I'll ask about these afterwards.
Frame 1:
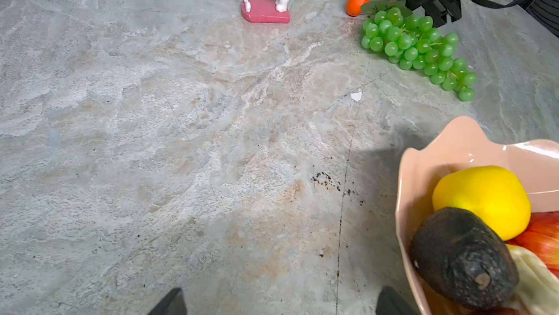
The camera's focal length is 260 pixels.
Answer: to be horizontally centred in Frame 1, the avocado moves left.
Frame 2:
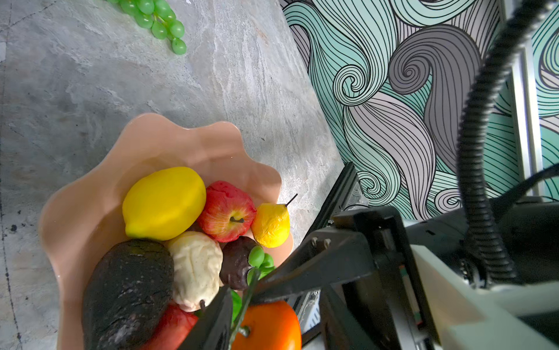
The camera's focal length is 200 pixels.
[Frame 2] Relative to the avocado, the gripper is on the right.
